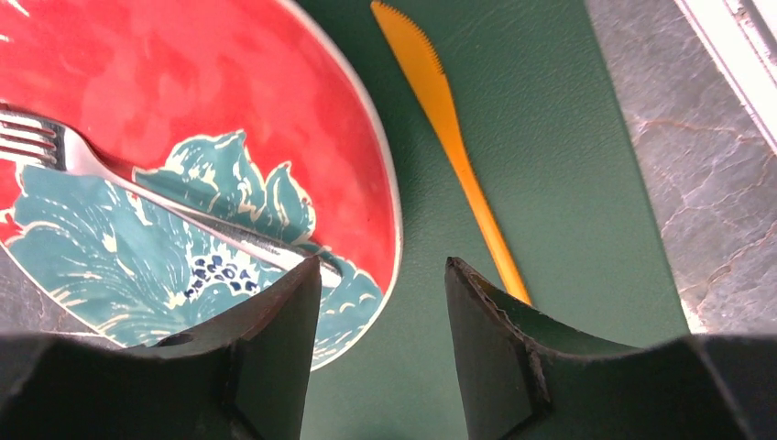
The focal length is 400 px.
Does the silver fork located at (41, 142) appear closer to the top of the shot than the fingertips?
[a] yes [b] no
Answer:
[a] yes
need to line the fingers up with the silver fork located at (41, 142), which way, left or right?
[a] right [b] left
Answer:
[b] left
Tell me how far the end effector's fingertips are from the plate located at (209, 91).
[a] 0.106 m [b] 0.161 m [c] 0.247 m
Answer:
[a] 0.106 m
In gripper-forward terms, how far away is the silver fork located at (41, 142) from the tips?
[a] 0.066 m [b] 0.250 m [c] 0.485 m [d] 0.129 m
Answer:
[a] 0.066 m
